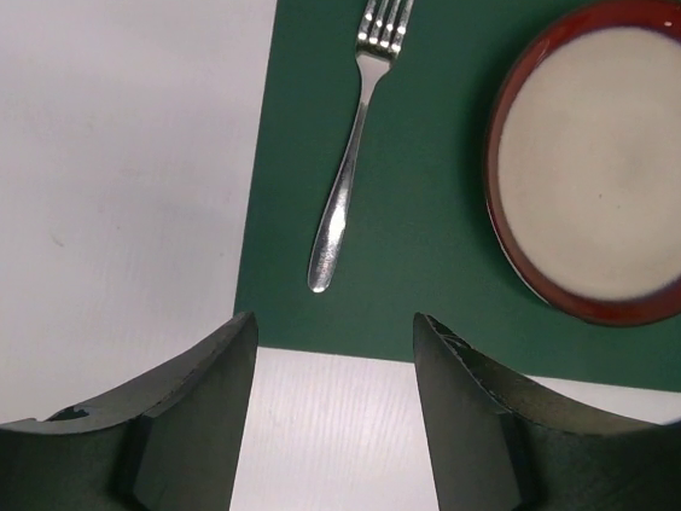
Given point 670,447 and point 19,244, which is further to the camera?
point 19,244

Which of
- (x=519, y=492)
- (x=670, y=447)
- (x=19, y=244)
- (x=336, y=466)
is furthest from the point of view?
(x=336, y=466)

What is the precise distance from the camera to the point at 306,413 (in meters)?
0.290

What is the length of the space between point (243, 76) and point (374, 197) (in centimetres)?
10.3

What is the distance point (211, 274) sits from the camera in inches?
10.89

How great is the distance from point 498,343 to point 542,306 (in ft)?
0.126

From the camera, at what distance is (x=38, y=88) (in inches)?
10.19

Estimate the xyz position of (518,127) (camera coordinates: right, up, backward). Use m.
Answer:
(0.109, 0.078, -0.292)

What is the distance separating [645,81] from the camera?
30.3 centimetres

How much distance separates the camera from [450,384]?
10.3 cm

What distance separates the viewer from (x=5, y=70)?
0.256 m

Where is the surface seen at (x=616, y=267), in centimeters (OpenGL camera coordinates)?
(18.0, -0.8, -30.7)

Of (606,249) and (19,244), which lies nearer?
(19,244)

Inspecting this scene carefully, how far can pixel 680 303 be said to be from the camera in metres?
0.304

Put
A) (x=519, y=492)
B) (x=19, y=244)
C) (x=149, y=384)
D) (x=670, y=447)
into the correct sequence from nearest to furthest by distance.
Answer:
(x=670, y=447) < (x=519, y=492) < (x=149, y=384) < (x=19, y=244)

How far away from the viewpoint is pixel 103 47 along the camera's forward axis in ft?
0.859

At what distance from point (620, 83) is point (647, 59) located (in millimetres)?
24

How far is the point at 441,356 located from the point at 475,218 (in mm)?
199

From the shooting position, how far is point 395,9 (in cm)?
27.8

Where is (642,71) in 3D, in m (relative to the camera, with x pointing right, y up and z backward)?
(0.192, 0.116, -0.302)

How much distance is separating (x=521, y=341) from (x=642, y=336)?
90 mm

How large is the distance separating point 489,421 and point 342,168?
0.724 ft

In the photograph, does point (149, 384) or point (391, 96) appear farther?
point (391, 96)
